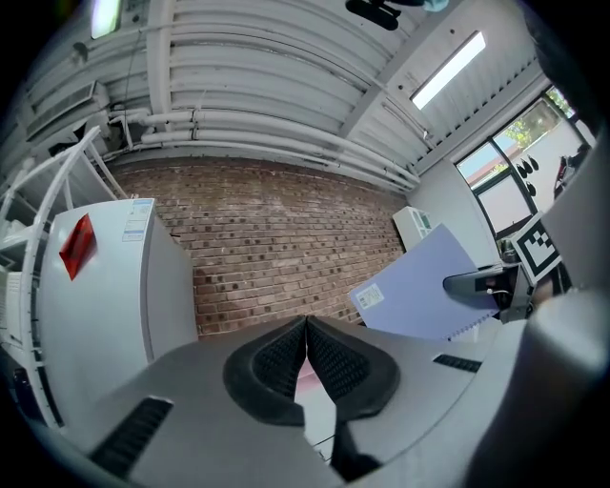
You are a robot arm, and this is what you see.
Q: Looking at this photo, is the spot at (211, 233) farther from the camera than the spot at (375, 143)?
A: no
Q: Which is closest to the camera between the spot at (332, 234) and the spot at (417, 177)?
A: the spot at (332, 234)
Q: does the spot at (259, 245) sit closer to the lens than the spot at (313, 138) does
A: yes
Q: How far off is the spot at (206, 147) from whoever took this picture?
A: 1.13 m
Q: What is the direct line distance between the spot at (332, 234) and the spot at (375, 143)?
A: 1.68 m
